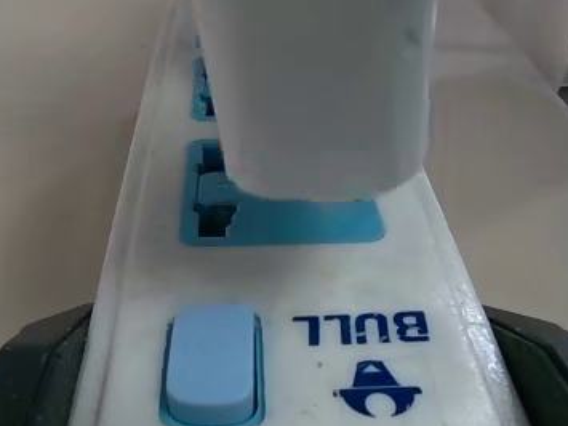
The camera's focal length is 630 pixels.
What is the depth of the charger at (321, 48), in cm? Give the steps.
Physical size: about 2.2 cm
Opposite edges: (202, 48), (432, 48)
Size in pixels = 432 - 202 = 230 px
Distance = focal length * physical size / size in pixels = 630 * 2.2 / 230 = 6.0 cm
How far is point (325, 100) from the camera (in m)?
0.062
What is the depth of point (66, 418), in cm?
8.0
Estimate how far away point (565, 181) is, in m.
0.171
